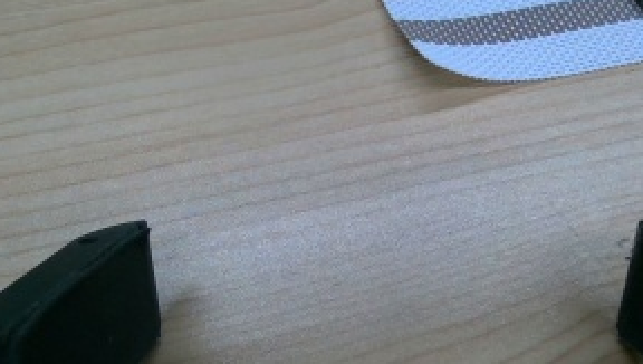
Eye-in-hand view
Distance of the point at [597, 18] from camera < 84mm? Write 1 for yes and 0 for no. 0
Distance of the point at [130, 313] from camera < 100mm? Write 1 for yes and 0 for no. 1
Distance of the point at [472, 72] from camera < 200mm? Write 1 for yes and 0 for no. 1
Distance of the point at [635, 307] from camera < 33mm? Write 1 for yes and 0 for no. 0
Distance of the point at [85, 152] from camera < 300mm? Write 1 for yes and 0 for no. 1
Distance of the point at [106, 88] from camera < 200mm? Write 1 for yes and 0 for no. 1
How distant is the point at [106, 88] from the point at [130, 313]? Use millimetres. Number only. 73
